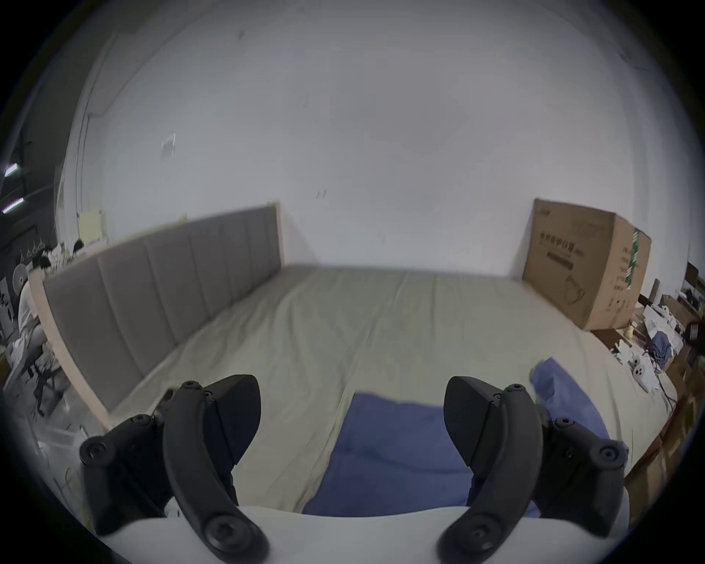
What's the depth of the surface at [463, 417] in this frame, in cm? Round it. 7
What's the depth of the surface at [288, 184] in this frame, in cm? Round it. 108
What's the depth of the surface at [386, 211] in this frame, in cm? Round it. 106
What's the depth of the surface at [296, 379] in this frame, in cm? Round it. 44
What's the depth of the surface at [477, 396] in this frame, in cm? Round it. 7
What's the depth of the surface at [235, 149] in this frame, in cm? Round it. 101
